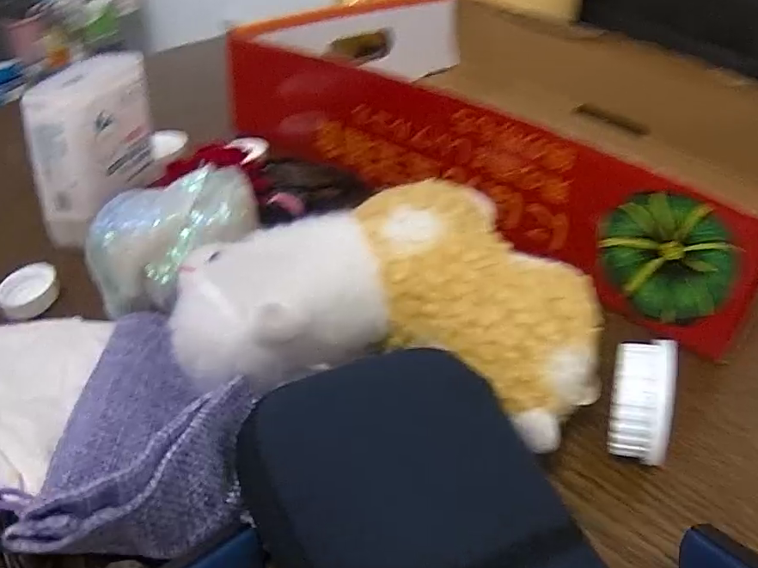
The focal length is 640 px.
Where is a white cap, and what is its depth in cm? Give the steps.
Position in the image: (646, 368)
Endpoints: (636, 458), (649, 343)
Span in pixels = sqrt((649 - 636)^2 + (458 - 343)^2) = 116 px
True span: about 3.6 cm
Distance from the camera = focal length * true span / span in pixels = 640 * 3.6 / 116 = 19.9 cm
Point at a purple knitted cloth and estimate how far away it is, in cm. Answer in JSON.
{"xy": [140, 473], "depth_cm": 14.5}
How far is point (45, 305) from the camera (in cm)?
23.2
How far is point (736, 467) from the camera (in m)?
0.219
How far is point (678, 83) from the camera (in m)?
0.406
